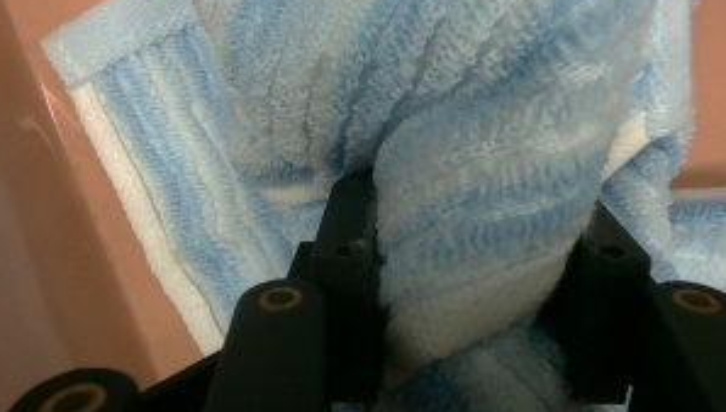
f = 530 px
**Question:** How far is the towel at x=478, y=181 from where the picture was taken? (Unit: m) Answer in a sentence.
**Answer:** From the viewpoint of this photo, the towel at x=478, y=181 is 0.073m away.

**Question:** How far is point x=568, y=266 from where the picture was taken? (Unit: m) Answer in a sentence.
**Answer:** From the viewpoint of this photo, point x=568, y=266 is 0.077m away.

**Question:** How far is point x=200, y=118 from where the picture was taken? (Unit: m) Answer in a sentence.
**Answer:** From the viewpoint of this photo, point x=200, y=118 is 0.133m away.

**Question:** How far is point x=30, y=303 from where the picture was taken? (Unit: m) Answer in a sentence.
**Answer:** From the viewpoint of this photo, point x=30, y=303 is 0.119m away.

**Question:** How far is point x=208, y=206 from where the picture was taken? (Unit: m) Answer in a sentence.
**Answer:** From the viewpoint of this photo, point x=208, y=206 is 0.134m away.

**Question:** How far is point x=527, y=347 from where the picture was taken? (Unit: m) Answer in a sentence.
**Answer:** From the viewpoint of this photo, point x=527, y=347 is 0.077m away.

